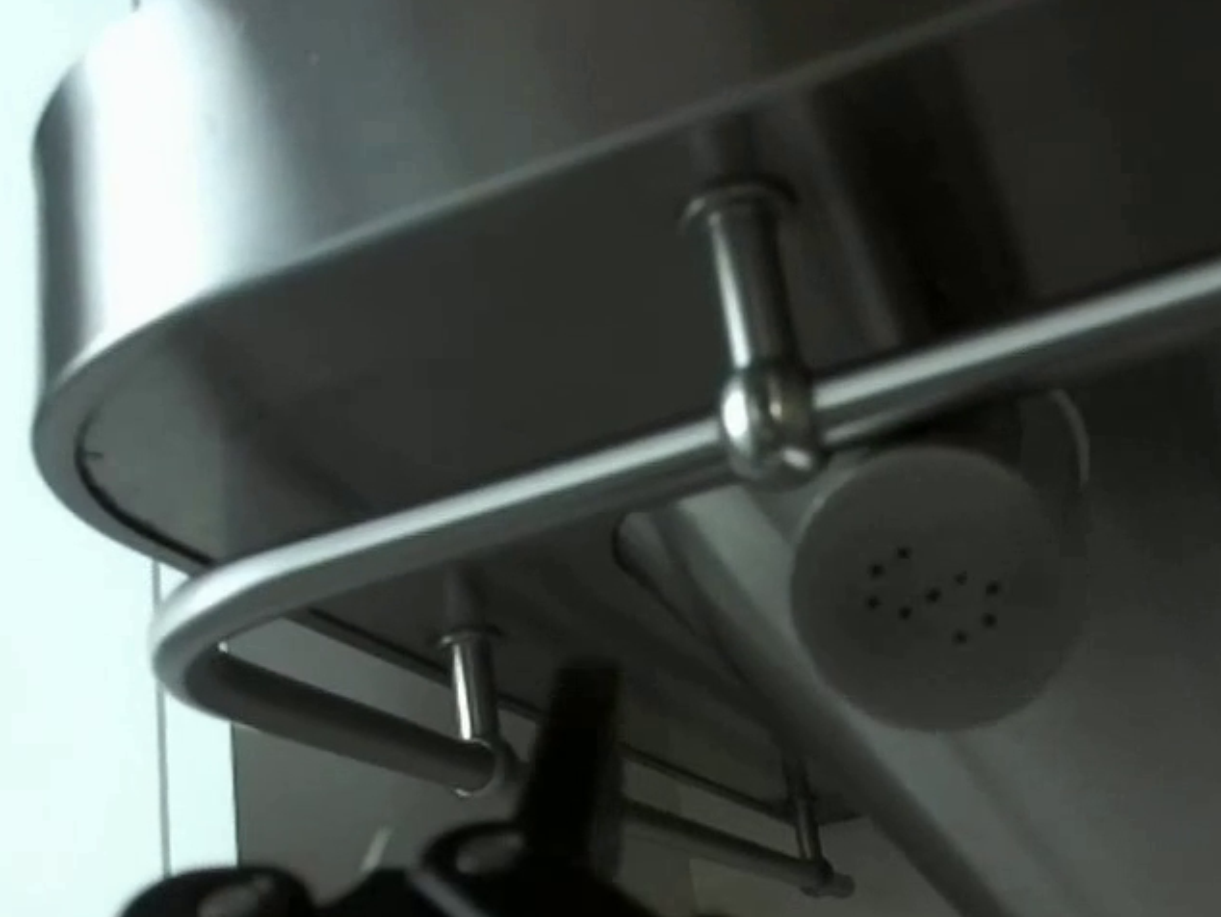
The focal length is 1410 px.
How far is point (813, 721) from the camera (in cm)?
27.0
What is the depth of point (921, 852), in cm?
26.8
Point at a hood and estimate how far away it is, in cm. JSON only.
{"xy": [357, 153], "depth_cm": 17.4}
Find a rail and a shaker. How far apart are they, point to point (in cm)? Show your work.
Rail: at (1220, 286), depth ~ 15.3 cm
Shaker: at (935, 588), depth ~ 17.0 cm
Gap in the image plane ~ 4.4 cm
Depth gap = 17.0 - 15.3 = 1.7 cm
Total distance = sqrt(gap in the image plane**2 + depth gap**2) = sqrt(4.4**2 + 1.7**2) = 4.7 cm
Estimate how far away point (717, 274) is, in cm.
17.2
